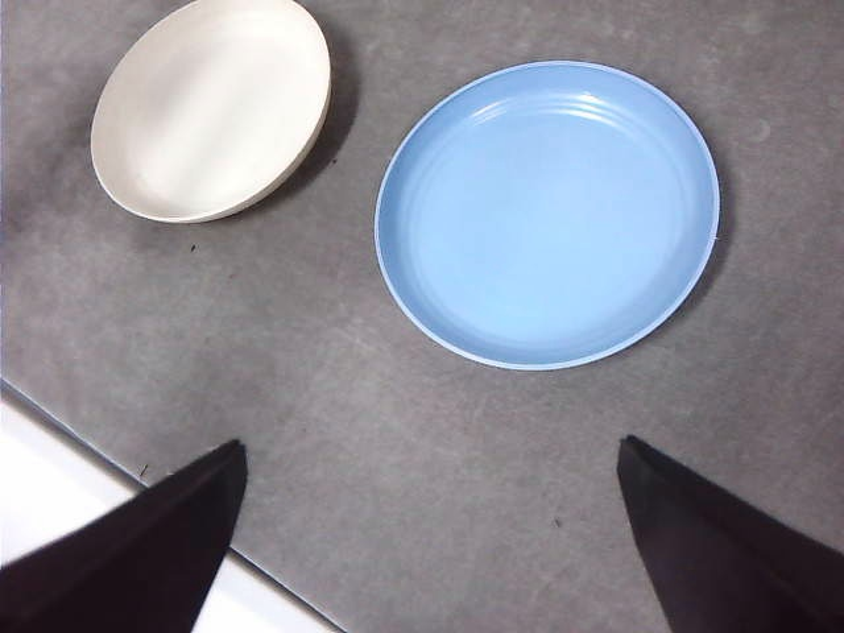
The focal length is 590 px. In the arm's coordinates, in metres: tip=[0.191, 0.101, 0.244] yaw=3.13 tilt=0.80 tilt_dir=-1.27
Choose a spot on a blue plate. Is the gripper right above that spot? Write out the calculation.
Blue plate: pixel (550, 212)
Going straight down, the gripper lands at: (553, 518)
Offset right in the image ≈ 0.012 m
Offset up in the image ≈ 0.179 m
Image right, in the arm's axes = (cos(yaw), sin(yaw)) = (cos(3.13), sin(3.13)) = (-1.000, 0.012)
Image up, in the arm's axes = (-sin(yaw), cos(yaw)) = (-0.012, -1.000)
Move = offset right * image right + offset up * image up = 0.012 * (-1.000, 0.012) + 0.179 * (-0.012, -1.000) = (-0.014, -0.179) m
Target = tip + move = (0.191, 0.101) + (-0.014, -0.179) = (0.177, -0.078) m
Distance to move = sqrt((-0.014)^2 + (-0.179)^2) = 0.180 m
Lined up (within 0.02 m)? 0.180 >= 0.02, so no
